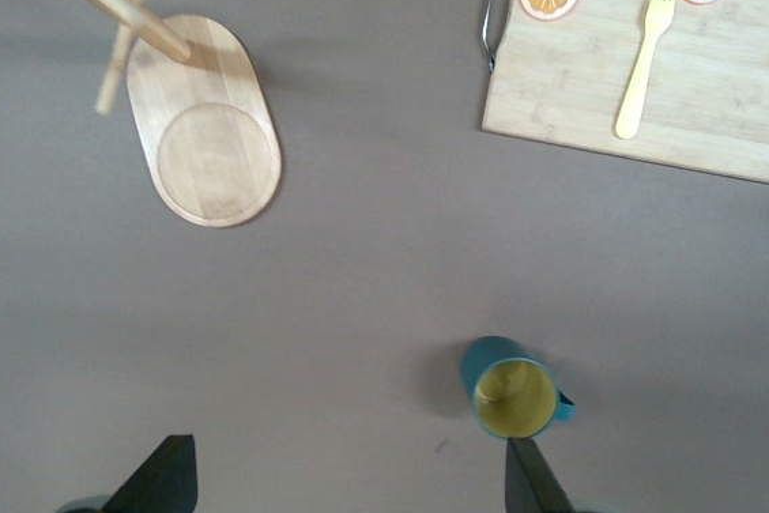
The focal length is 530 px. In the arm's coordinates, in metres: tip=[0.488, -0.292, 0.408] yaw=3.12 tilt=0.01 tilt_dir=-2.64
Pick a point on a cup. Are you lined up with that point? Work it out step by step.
Cup: pixel (513, 395)
Where the gripper would land: (370, 294)
Gap right in the picture ≈ 0.150 m
Gap up in the picture ≈ -0.109 m
Picture right, in the arm's axes = (cos(yaw), sin(yaw)) = (cos(3.12), sin(3.12)) = (-1.000, 0.022)
Picture up, in the arm's axes = (-sin(yaw), cos(yaw)) = (-0.022, -1.000)
Move = gap right × picture right + gap up × picture up = 0.150 × (-1.000, 0.022) + (-0.109) × (-0.022, -1.000) = (-0.148, 0.112) m
Target = tip + move = (0.488, -0.292) + (-0.148, 0.112) = (0.340, -0.180) m
Length of the move = √((-0.148)² + 0.112²) = 0.186 m
Lined up (within 0.02 m)? 0.186 ≥ 0.02, so no
